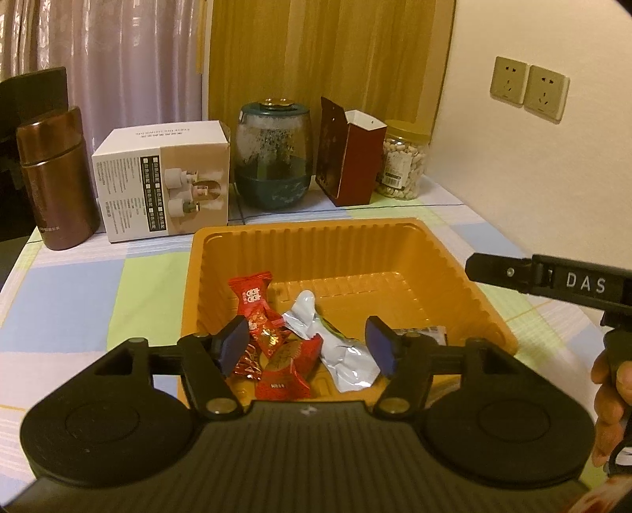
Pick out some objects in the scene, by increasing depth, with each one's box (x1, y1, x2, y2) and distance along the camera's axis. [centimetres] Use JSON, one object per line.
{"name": "red candy wrapper", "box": [255, 334, 323, 401], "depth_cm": 21.0}
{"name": "red candy wrapper", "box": [233, 344, 262, 380], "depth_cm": 23.2}
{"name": "silver snack packet", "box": [283, 290, 380, 392], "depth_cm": 23.4}
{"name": "red candy wrapper", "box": [248, 305, 284, 359], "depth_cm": 25.3}
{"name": "silver snack packet", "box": [393, 326, 447, 346], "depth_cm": 26.7}
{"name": "red candy wrapper", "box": [228, 272, 282, 321], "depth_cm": 28.5}
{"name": "white cardboard box", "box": [92, 121, 230, 242], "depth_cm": 33.6}
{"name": "orange plastic tray", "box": [181, 219, 517, 406], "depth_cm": 37.1}
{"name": "white wall socket", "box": [490, 56, 530, 105], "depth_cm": 39.8}
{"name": "dark red box", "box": [316, 97, 386, 206], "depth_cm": 44.2}
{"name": "plastic jar of nuts", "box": [375, 120, 429, 200], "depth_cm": 49.4}

